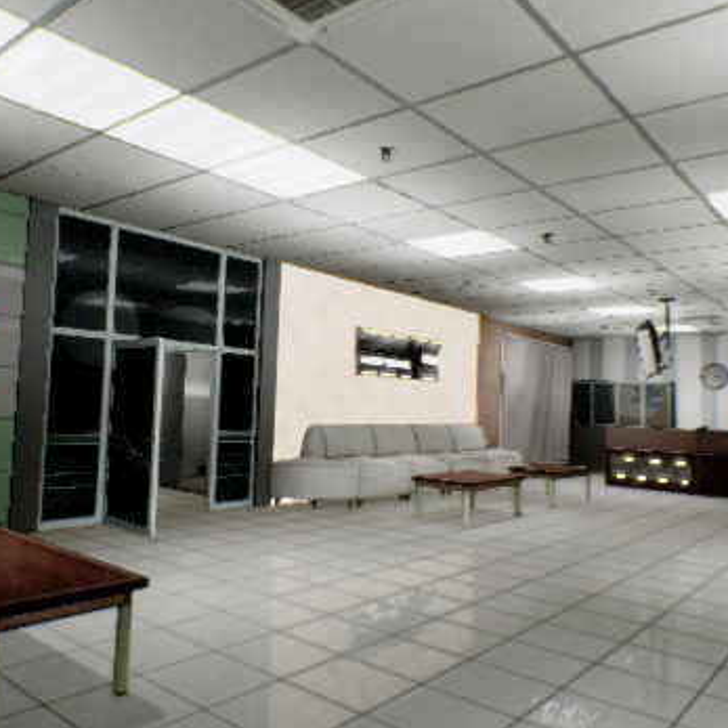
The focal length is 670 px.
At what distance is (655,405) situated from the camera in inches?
641

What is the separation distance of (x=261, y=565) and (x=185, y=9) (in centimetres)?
420

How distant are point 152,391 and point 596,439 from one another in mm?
12968

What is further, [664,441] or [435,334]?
[664,441]

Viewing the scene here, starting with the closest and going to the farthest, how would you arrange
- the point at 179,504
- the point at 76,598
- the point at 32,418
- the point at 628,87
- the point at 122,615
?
the point at 76,598 → the point at 122,615 → the point at 628,87 → the point at 32,418 → the point at 179,504

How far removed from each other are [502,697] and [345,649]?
896 millimetres

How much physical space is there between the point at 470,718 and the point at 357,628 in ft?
3.99

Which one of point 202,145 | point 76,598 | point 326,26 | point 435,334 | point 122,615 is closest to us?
point 76,598

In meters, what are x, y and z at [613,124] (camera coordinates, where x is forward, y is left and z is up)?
(4.67, -1.60, 1.57)

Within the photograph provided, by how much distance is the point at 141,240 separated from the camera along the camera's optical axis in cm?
739

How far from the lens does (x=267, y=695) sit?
3.13 meters

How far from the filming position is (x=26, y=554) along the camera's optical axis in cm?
330

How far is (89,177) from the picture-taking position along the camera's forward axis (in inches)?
222

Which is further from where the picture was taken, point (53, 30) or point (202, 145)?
point (202, 145)

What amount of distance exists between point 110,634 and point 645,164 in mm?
5001

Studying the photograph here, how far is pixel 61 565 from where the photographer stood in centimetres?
315

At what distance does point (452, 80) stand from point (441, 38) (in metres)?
0.47

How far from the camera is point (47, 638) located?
11.7 feet

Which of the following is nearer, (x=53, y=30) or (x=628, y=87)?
(x=53, y=30)

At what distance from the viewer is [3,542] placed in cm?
353

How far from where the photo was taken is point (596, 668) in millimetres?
3880

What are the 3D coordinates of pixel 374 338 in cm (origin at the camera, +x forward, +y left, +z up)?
(1086, -9, 40)

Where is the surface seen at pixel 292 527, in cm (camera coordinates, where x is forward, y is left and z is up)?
(741, 84, -182)
